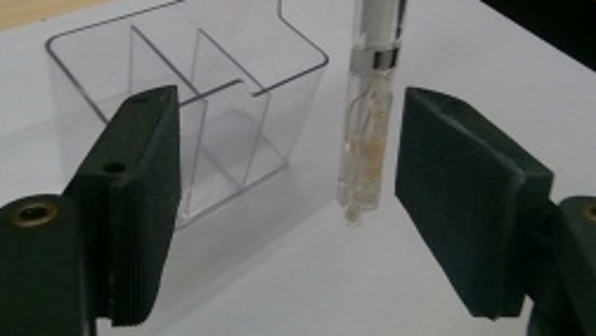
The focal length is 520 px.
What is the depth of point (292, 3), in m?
0.466
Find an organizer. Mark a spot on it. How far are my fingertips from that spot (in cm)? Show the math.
Where the fingertips would meet: pixel (303, 132), depth: about 11.2 cm
Organizer: pixel (214, 46), depth: about 27.2 cm
Forward = object depth - fingertip depth = 27.2 - 11.2 = 16.0 cm
Right of the fingertips: about -3.3 cm
Down from the fingertips: about -4.3 cm
Total distance = sqrt(forward^2 + right^2 + down^2) = sqrt(16.0^2 + (-3.3)^2 + (-4.3)^2) = 16.9 cm
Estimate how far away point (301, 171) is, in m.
0.334
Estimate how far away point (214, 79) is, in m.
0.281
